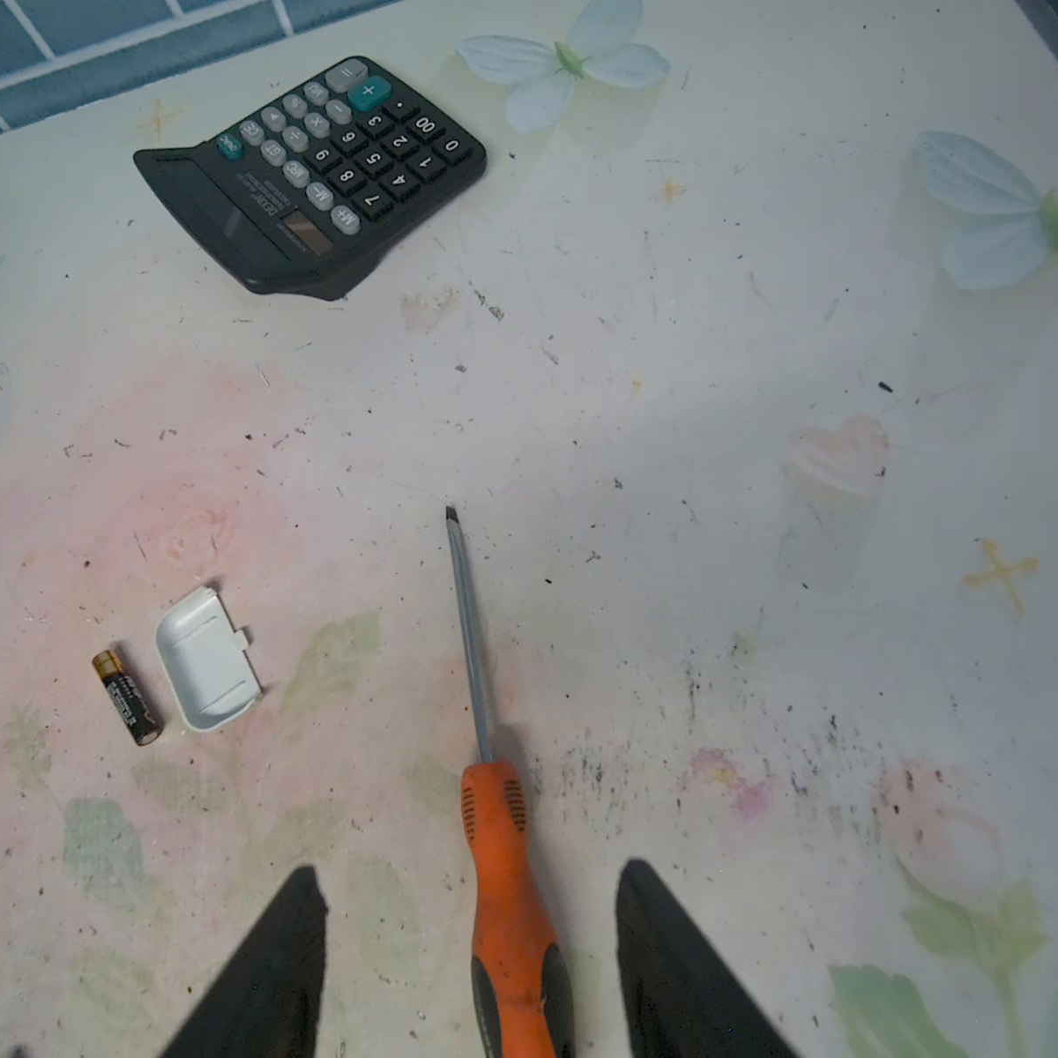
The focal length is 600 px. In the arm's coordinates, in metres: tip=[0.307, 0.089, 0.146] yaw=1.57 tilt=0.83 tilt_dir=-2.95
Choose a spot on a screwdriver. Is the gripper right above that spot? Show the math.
Screwdriver: pixel (502, 852)
Where the gripper would land: (525, 835)
Offset right in the image: about -0.007 m
Offset up in the image: about -0.005 m
Image right, in the arm's axes = (cos(yaw), sin(yaw)) = (cos(1.57), sin(1.57)) = (0.001, 1.000)
Image up, in the arm's axes = (-sin(yaw), cos(yaw)) = (-1.000, 0.001)
Move = offset right * image right + offset up * image up = -0.007 * (0.001, 1.000) + (-0.005) * (-1.000, 0.001) = (0.005, -0.007) m
New position = tip + move = (0.307, 0.089) + (0.005, -0.007) = (0.312, 0.082) m
Distance to move = sqrt(0.005^2 + (-0.007)^2) = 0.009 m
Lined up (within 0.02 m)? 0.009 < 0.02, so yes
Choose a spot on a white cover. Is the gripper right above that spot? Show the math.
White cover: pixel (205, 673)
Where the gripper would land: (525, 835)
Offset right in the image: about -0.137 m
Offset up in the image: about 0.058 m
Image right, in the arm's axes = (cos(yaw), sin(yaw)) = (cos(1.57), sin(1.57)) = (0.001, 1.000)
Image up, in the arm's axes = (-sin(yaw), cos(yaw)) = (-1.000, 0.001)
Move = offset right * image right + offset up * image up = -0.137 * (0.001, 1.000) + 0.058 * (-1.000, 0.001) = (-0.058, -0.137) m
New position = tip + move = (0.307, 0.089) + (-0.058, -0.137) = (0.249, -0.048) m
Distance to move = sqrt((-0.058)^2 + (-0.137)^2) = 0.149 m
Lined up (within 0.02 m)? 0.149 >= 0.02, so no
